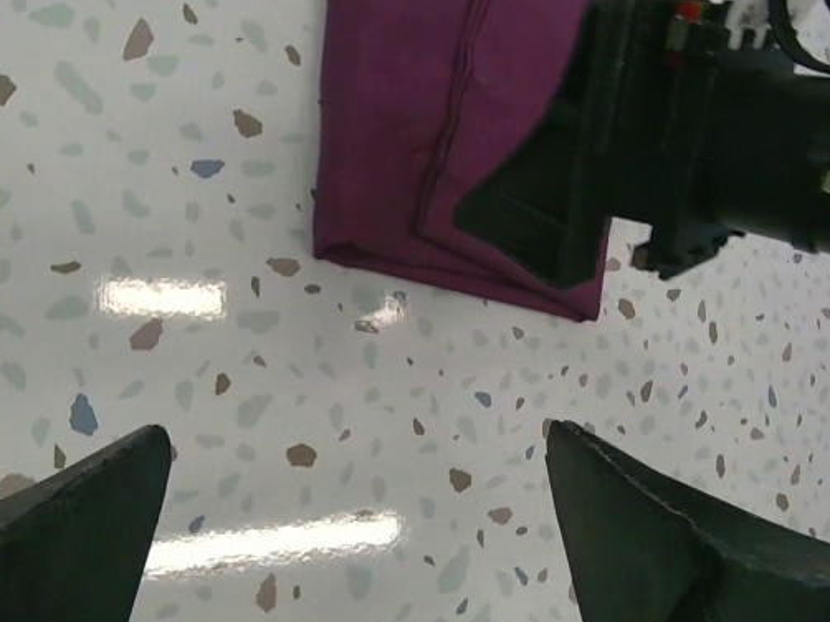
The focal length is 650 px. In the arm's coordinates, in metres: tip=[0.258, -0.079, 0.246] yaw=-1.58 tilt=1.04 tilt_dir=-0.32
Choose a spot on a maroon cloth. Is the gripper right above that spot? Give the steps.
Maroon cloth: at (455, 14)
Where the gripper would land: (176, 409)
Gap right in the image ~ 0.167 m
Gap up in the image ~ 0.268 m
Image right, in the arm's axes = (cos(yaw), sin(yaw)) = (cos(-1.58), sin(-1.58)) = (-0.009, -1.000)
Image up, in the arm's axes = (-sin(yaw), cos(yaw)) = (1.000, -0.009)
Move = gap right * image right + gap up * image up = 0.167 * (-0.009, -1.000) + 0.268 * (1.000, -0.009) = (0.266, -0.169) m
Target = tip + move = (0.258, -0.079) + (0.266, -0.169) = (0.524, -0.248) m
Distance to move = sqrt(0.266**2 + (-0.169)**2) = 0.315 m
Lined up (within 0.02 m)? 0.315 >= 0.02, so no
